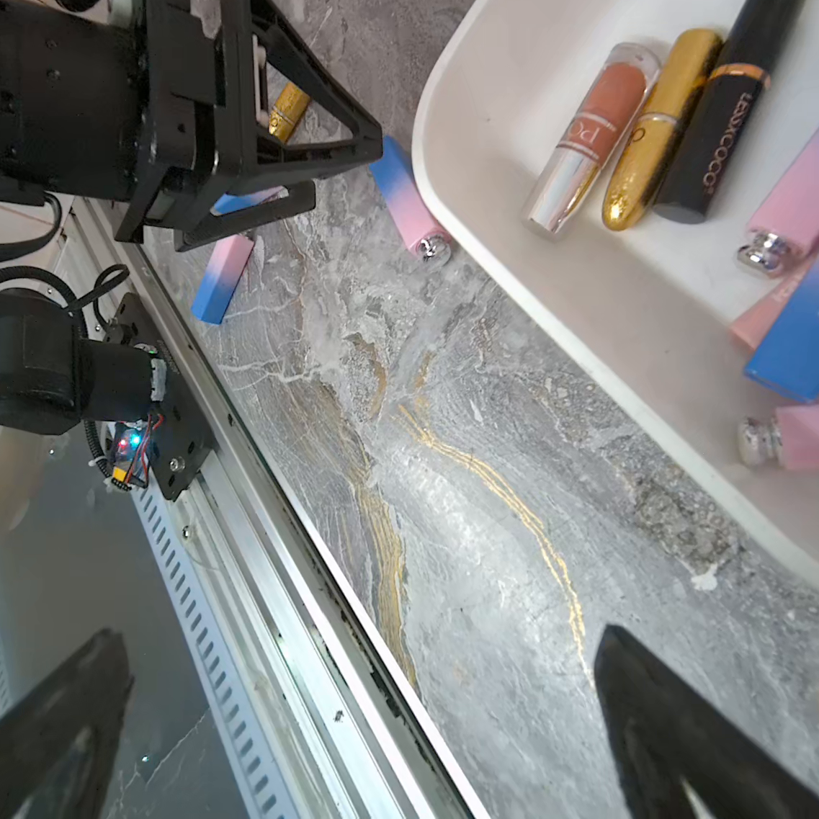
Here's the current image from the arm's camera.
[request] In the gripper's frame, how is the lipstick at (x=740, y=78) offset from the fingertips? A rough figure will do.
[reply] In the gripper frame, the offset from the fingertips to the lipstick at (x=740, y=78) is 14 centimeters right, 10 centimeters up and 15 centimeters forward.
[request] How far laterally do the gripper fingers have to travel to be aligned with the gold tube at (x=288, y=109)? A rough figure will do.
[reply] The horizontal offset in the image from the tool tip to the gold tube at (x=288, y=109) is 6 centimeters left.
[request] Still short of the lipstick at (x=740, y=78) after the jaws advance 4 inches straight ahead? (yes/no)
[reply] yes
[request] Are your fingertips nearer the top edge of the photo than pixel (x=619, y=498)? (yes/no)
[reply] No.
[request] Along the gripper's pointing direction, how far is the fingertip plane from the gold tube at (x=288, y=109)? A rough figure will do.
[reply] The gripper's remaining advance to be level with the gold tube at (x=288, y=109) is 33 centimeters.
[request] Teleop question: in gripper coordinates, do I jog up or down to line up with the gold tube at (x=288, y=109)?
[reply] In gripper coordinates, the vertical direction toward the gold tube at (x=288, y=109) is up.
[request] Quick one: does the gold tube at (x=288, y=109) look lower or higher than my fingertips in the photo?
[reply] The gold tube at (x=288, y=109) is higher in the photo.
